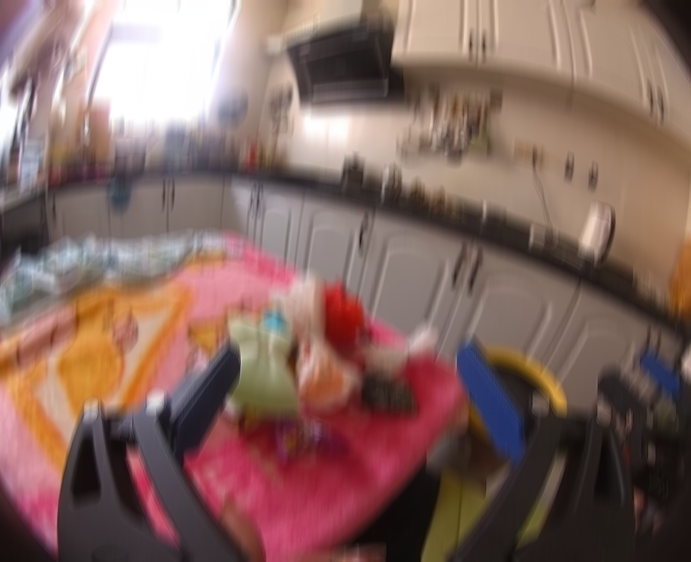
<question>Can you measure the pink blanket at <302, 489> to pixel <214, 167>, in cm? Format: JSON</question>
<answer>{"answer_cm": 212.0}</answer>
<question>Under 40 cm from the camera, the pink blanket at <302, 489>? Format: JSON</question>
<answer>{"answer": true}</answer>
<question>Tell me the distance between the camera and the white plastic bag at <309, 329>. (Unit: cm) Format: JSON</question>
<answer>{"answer_cm": 32.2}</answer>
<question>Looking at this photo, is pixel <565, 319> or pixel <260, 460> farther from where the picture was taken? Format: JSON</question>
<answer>{"answer": "pixel <565, 319>"}</answer>
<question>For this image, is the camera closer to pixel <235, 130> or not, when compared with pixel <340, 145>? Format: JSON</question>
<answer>{"answer": false}</answer>
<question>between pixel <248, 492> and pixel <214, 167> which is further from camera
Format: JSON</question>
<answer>{"answer": "pixel <214, 167>"}</answer>
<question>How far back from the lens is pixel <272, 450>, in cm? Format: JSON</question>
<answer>{"answer_cm": 21.5}</answer>
